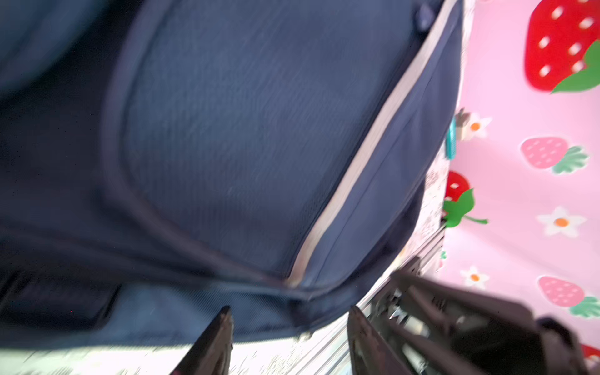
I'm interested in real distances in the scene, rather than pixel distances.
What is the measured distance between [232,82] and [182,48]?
16mm

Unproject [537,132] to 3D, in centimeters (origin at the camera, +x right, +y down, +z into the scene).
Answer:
(53.0, -12.9, 45.0)

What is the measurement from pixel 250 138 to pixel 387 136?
0.087 meters

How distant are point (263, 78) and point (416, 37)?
0.400ft

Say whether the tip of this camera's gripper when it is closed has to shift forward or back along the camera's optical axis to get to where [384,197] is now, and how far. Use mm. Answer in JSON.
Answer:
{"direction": "forward", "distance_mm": 49}

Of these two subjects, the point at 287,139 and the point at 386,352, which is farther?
the point at 287,139

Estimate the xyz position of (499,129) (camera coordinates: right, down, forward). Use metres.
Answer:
(0.491, -0.149, 0.493)

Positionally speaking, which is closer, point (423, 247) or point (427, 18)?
point (427, 18)

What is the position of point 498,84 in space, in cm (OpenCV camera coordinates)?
(47.6, -24.1, 48.1)

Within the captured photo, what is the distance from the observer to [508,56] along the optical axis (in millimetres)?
462

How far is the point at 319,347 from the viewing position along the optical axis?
0.917 feet

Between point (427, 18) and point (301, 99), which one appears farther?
point (427, 18)

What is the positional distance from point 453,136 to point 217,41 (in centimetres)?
56.8

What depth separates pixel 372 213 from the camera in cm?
14.0

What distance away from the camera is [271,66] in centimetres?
7.7

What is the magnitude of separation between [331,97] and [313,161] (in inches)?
1.16

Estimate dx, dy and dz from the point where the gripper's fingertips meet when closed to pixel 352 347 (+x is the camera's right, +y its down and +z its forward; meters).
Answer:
(0.026, 0.006, -0.009)

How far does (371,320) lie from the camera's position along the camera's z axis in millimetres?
366

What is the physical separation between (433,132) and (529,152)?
0.524 metres

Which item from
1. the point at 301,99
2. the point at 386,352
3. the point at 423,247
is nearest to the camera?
the point at 386,352

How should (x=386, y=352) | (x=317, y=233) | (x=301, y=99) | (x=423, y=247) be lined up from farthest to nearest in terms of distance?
(x=423, y=247), (x=317, y=233), (x=301, y=99), (x=386, y=352)

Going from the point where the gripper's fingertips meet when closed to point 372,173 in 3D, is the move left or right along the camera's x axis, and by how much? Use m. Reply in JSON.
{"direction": "right", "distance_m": 0.050}

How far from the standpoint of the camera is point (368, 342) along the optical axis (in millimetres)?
70

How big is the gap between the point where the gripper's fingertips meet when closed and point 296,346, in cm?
19.0

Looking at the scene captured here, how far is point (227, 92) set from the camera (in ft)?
0.233

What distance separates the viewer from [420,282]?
15.5 cm

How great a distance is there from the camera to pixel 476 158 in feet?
1.758
